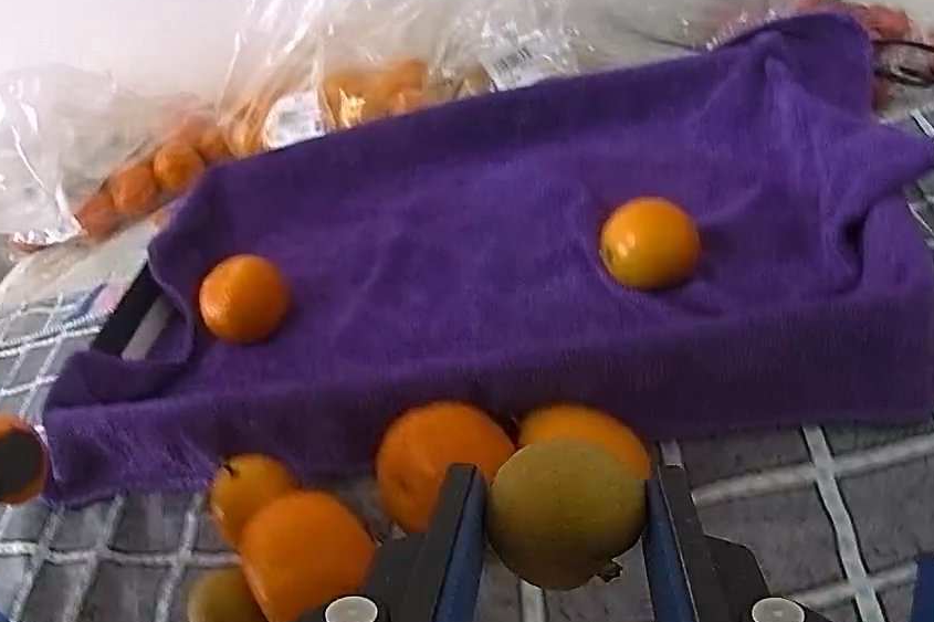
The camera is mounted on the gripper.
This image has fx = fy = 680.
Q1. Who's farther from the camera here, the yellow-green fruit seen at [566, 505] or the purple towel?
A1. The purple towel

Q2. For the yellow-green fruit seen at [566, 505], is its width over 62 mm? (yes/no)
A2. No

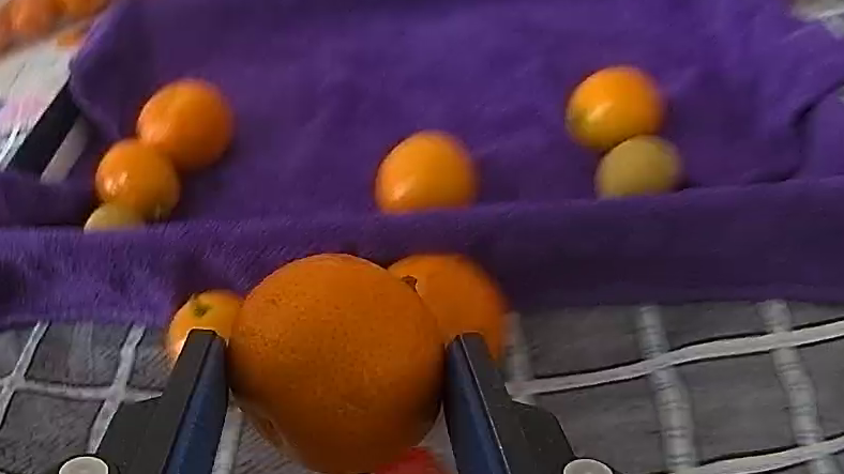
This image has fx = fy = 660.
Q3. Who's farther from the camera here, the purple towel or the large orange seen at [332, 349]?
A3. The purple towel

Q4. For the large orange seen at [332, 349], is its width over 50 mm? (yes/no)
A4. No

